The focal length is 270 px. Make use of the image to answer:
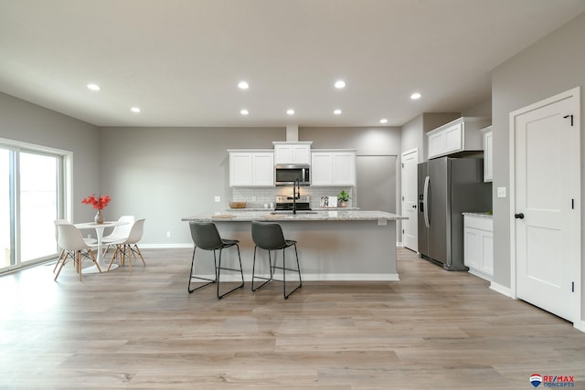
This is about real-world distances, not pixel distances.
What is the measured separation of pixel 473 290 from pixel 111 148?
284 inches

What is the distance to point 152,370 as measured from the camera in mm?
1808

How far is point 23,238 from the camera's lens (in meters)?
4.51

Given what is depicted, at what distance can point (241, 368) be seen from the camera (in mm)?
1817

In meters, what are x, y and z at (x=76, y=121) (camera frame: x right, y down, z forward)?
(-4.37, -1.50, 5.41)

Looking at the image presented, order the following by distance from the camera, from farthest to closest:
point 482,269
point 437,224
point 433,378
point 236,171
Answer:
point 236,171, point 437,224, point 482,269, point 433,378

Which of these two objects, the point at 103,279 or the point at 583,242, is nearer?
the point at 583,242

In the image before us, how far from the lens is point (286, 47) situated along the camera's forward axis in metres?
2.79

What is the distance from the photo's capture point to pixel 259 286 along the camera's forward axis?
3438 mm

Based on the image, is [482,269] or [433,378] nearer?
[433,378]

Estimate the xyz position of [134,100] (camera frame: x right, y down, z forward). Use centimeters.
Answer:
(-257, -154, 436)

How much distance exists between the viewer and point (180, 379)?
171cm

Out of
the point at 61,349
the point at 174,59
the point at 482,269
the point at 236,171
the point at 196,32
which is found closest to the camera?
the point at 61,349

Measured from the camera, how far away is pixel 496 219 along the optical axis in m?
3.22

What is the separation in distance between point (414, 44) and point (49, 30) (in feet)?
11.5

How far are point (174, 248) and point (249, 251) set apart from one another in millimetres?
3010

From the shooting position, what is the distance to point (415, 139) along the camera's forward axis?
539 cm

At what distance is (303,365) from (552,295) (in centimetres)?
253

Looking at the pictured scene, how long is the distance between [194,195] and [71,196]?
2266mm

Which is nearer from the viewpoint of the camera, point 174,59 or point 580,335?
point 580,335

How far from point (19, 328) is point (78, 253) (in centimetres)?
163

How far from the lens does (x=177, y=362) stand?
6.21 ft

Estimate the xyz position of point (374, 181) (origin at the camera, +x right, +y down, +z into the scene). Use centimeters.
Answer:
(189, -32, 618)
